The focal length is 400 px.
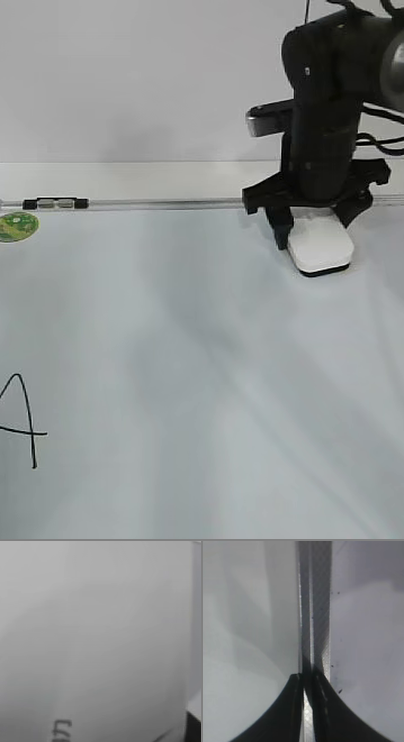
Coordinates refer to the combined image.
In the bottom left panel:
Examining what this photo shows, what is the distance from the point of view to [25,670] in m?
0.095

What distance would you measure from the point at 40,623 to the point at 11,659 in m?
0.011

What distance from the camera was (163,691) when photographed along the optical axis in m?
0.099

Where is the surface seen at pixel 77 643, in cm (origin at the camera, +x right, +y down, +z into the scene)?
(-0.6, 0.0, 9.5)

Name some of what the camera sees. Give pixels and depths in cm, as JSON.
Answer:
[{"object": "eraser", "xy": [59, 654], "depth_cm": 9.5}]

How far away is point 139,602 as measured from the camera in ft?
0.317

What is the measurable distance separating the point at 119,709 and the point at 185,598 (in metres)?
0.031

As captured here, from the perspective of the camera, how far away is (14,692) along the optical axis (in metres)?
0.095

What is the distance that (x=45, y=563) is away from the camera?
9.4cm

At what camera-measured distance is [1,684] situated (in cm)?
9.5

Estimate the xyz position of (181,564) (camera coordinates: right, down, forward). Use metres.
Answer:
(0.019, -0.018, 0.098)

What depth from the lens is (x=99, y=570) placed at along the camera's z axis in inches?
3.74

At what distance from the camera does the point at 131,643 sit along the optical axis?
0.097 metres

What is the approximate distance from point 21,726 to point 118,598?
0.039 meters

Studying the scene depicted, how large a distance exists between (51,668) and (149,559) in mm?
35
